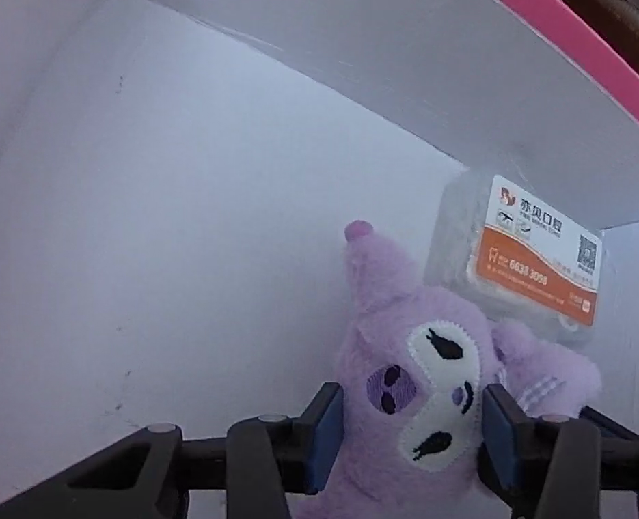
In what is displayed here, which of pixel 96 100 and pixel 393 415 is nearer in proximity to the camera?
pixel 393 415

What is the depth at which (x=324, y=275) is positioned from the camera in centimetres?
20.6

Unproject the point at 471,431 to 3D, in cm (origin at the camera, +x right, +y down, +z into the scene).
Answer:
(4.3, 5.0, 13.6)

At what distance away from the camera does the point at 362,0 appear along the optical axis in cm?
16.4

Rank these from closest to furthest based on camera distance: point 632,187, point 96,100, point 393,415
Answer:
point 393,415, point 96,100, point 632,187

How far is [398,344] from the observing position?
5.32 inches

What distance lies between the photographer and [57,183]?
0.560 ft

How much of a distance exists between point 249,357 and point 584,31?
166mm

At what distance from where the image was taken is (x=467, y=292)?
202 millimetres

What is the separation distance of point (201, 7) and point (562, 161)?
0.17 metres

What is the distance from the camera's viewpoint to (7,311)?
0.509 ft

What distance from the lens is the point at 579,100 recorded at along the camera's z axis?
0.554 feet

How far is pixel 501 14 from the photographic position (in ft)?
0.48

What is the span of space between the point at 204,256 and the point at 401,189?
0.305 feet

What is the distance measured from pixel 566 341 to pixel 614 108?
4.72 inches

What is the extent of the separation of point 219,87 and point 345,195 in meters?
0.07

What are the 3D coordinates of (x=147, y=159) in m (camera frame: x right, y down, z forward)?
(-0.067, -0.038, 0.186)

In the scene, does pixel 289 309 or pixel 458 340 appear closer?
pixel 458 340

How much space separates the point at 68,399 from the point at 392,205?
0.509 feet

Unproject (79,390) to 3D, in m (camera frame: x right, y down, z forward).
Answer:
(-0.086, 0.044, 0.161)

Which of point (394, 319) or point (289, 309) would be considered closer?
point (394, 319)

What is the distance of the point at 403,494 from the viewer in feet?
0.44

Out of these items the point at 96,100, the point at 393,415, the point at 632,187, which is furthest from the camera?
the point at 632,187
